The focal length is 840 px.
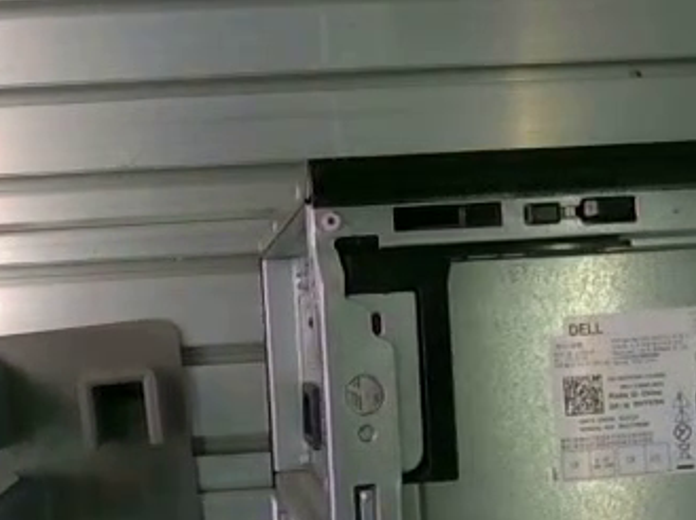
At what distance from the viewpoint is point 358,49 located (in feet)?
1.27

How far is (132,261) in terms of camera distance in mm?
361

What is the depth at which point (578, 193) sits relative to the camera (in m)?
0.22

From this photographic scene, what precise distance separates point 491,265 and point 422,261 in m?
0.02

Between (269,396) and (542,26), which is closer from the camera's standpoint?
(269,396)

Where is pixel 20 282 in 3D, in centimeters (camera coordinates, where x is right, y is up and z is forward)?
(-14.3, -0.9, 35.2)

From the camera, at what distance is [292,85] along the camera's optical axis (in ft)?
1.25

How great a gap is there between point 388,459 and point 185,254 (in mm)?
192

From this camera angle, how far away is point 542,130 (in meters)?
0.40

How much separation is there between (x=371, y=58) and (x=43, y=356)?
0.20m

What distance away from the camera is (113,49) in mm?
368

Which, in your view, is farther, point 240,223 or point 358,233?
point 240,223

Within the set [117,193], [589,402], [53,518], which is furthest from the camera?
[117,193]

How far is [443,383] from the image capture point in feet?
0.67

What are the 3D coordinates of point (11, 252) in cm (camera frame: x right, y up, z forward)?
(-14.7, 0.4, 35.2)

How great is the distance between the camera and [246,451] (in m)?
0.36

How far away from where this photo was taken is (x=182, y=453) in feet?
1.16

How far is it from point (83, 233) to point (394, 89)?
15.3 cm

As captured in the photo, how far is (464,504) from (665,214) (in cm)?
8.8

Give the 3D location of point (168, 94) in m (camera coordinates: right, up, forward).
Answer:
(-0.080, 0.074, 0.371)

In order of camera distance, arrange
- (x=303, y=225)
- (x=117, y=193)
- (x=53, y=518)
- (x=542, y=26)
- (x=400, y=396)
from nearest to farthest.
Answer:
1. (x=400, y=396)
2. (x=303, y=225)
3. (x=53, y=518)
4. (x=117, y=193)
5. (x=542, y=26)

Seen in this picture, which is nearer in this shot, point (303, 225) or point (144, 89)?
point (303, 225)

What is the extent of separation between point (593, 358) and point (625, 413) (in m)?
0.02
